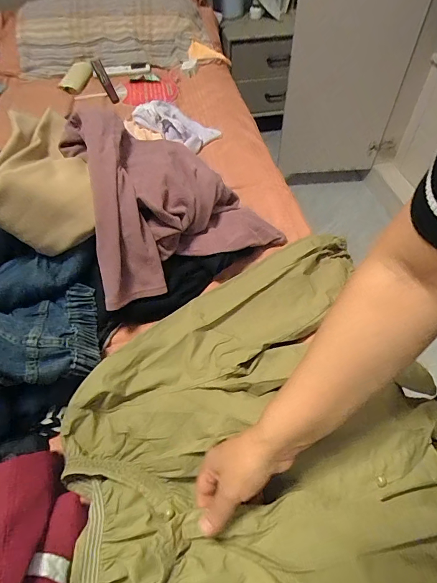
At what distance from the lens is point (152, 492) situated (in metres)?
0.418

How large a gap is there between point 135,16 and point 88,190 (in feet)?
3.733

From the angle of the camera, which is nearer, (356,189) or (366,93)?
(366,93)

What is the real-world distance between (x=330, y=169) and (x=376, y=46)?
473 millimetres

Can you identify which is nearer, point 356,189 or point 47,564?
point 47,564

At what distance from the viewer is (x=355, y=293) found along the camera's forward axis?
319 mm

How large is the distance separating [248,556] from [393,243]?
34.1 cm

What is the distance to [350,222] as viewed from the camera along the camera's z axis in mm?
1493

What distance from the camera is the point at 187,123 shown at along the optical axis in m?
0.930

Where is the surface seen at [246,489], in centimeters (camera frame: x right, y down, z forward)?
(2.7, 18.9, 34.0)

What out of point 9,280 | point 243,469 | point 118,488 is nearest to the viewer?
point 243,469

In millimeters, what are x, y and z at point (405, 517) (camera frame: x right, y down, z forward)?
(194, 235, 368)

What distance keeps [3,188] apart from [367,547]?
0.592 meters

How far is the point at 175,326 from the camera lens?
548 millimetres

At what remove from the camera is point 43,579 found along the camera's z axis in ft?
1.104

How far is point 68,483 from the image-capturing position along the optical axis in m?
0.434

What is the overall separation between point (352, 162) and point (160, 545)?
158.4 cm

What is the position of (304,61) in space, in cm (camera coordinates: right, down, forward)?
(27.1, -72.5, 112.3)

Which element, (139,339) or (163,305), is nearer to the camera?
(139,339)

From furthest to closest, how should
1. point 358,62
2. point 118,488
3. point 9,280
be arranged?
point 358,62, point 9,280, point 118,488

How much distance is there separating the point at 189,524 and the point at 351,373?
24.9 centimetres

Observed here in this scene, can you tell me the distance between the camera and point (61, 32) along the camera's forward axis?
1.412 metres

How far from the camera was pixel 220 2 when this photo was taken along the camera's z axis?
59.12 inches
